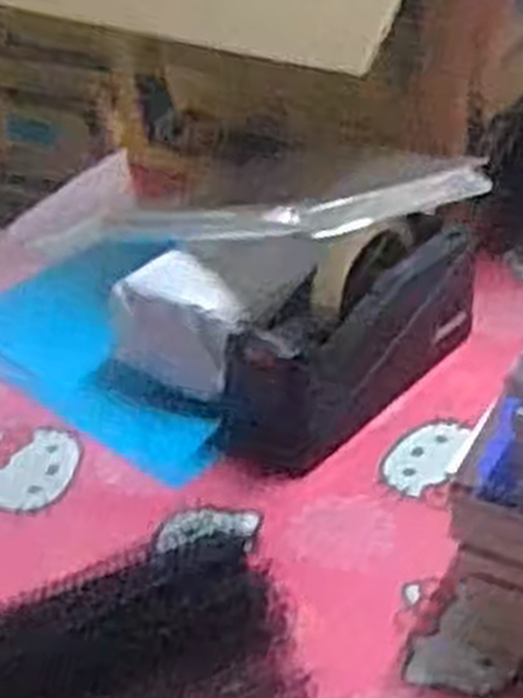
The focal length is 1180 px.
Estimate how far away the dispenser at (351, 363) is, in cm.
80.3
